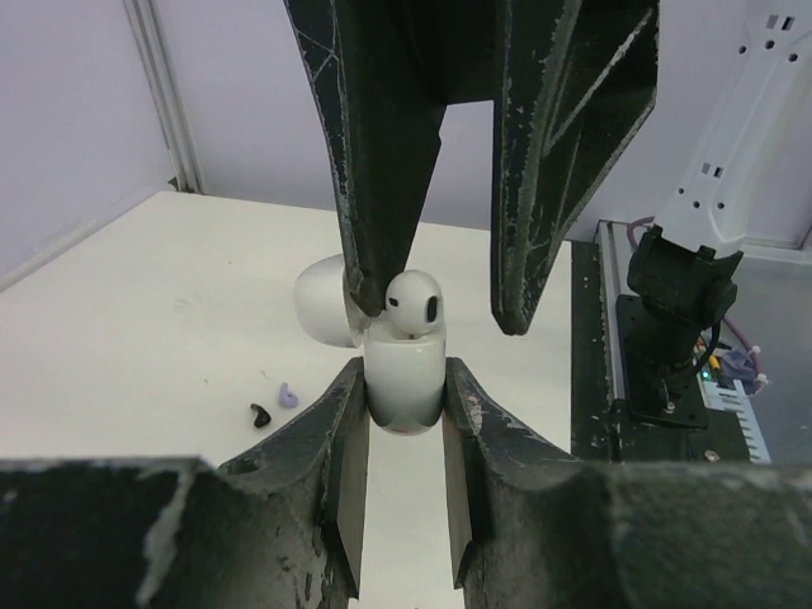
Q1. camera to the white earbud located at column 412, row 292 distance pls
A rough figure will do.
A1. 5 in.

